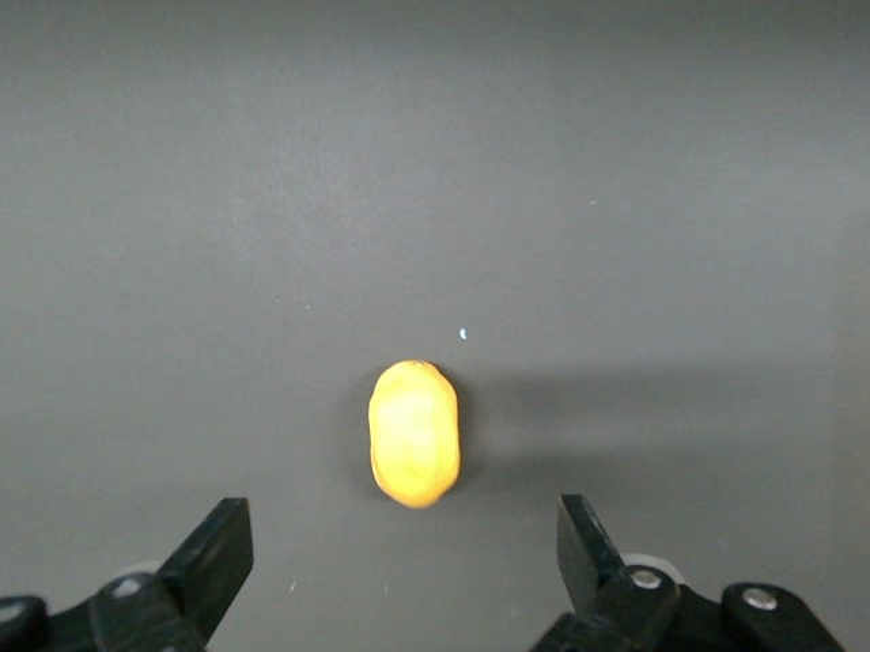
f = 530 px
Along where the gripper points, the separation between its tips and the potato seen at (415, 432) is 150 millimetres.
